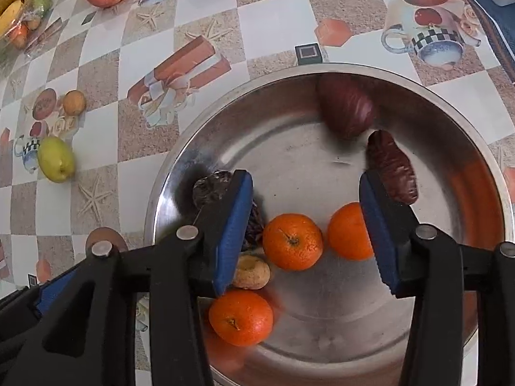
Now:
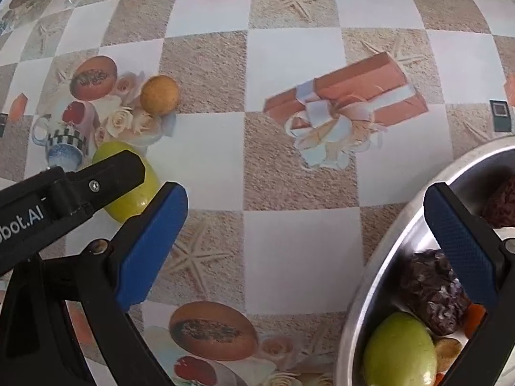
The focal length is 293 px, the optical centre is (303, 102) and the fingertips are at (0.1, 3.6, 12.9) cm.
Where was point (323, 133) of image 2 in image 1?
[158, 103]
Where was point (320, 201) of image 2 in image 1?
[156, 148]
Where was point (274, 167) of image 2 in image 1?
[132, 131]
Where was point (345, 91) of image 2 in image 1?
[172, 70]
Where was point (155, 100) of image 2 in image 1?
[69, 106]
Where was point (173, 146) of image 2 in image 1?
[84, 133]
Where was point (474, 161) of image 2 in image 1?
[236, 96]
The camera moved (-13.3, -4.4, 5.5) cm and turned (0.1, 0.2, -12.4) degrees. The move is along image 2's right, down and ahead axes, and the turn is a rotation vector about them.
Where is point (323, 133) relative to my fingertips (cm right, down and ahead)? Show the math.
In image 1: (158, 103)
Lens distortion: too large to triangulate
Estimated depth ≈ 17.1 cm
Right of the camera = (x - centre x) × depth / focal length = (323 - 303) × 17.1 / 293 = 1.2 cm
Down from the camera = (y - centre y) × depth / focal length = (133 - 102) × 17.1 / 293 = 1.8 cm
Offset = (right, down, depth) - fingertips = (1.2, 1.8, 17.1) - (0.1, 3.6, 12.9) = (1.1, -1.8, 4.2) cm
Would closing now pinch that exact spot? no
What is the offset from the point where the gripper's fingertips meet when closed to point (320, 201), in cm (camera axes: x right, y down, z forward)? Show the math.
In image 1: (156, 148)
Lens distortion: too large to triangulate
Estimated depth ≈ 15.6 cm
Right of the camera ≈ 1.0 cm
Down from the camera ≈ 5.5 cm
Offset = (right, down, depth) - fingertips = (1.0, 5.5, 15.6) - (0.1, 3.6, 12.9) = (0.9, 1.9, 2.7) cm
Would closing now pinch that exact spot? no
